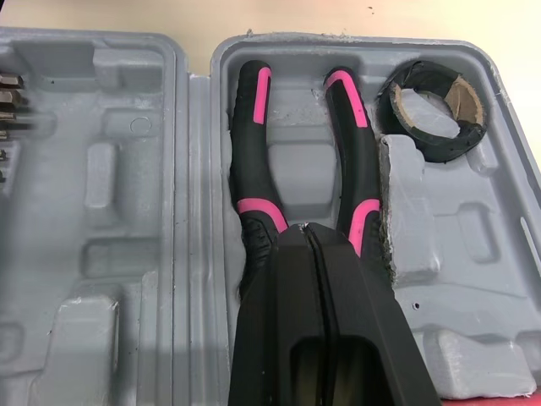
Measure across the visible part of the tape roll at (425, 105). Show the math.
Real size ~ 4.5 cm
Opposite edges: (387, 80), (479, 141)
Size in the image = sqrt((479 - 387)**2 + (141 - 80)**2) = 110 px
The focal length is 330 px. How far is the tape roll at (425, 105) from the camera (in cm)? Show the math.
Distance = focal length * real size / size in the image = 330 * 4.5 / 110 = 13.5 cm
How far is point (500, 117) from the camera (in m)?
0.14
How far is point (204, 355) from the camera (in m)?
0.10
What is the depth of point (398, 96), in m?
0.14
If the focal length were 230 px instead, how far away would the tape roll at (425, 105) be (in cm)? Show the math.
Distance = focal length * real size / size in the image = 230 * 4.5 / 110 = 9.4 cm
